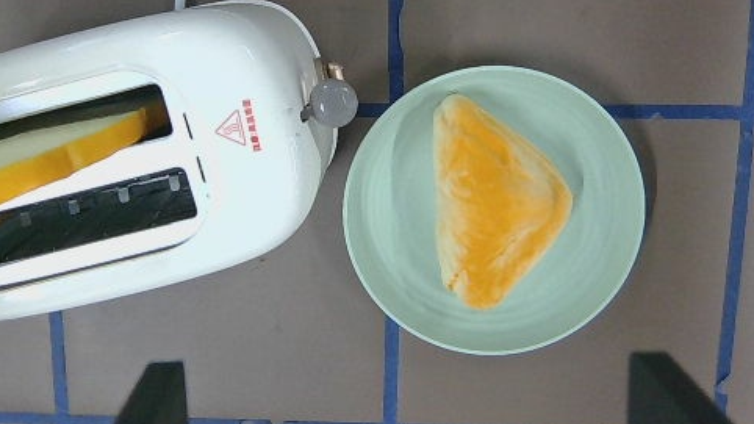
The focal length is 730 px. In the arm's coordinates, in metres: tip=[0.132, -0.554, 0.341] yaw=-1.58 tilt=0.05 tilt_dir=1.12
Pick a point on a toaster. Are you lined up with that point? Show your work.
Toaster: at (218, 186)
Spot straight below the gripper: (388, 149)
Gap right in the image ≈ -0.082 m
Gap up in the image ≈ 0.006 m (measured parallel to the ground, though from here the point appears below the landing spot)
Image right, in the arm's axes = (cos(yaw), sin(yaw)) = (cos(-1.58), sin(-1.58)) = (-0.009, -1.000)
Image up, in the arm's axes = (-sin(yaw), cos(yaw)) = (1.000, -0.009)
Move = gap right × image right + gap up × image up = -0.082 × (-0.009, -1.000) + 0.006 × (1.000, -0.009) = (0.007, 0.082) m
Target = tip + move = (0.132, -0.554) + (0.007, 0.082) = (0.139, -0.472) m
Length of the move = √(0.007² + 0.082²) = 0.082 m
Lined up (within 0.02 m)? 0.082 ≥ 0.02, so no
